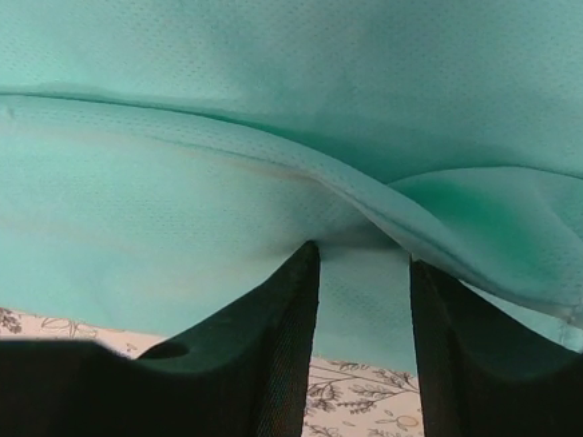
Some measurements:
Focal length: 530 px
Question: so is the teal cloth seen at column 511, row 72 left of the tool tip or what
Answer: nope

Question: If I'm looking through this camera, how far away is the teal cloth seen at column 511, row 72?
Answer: 11.1 cm

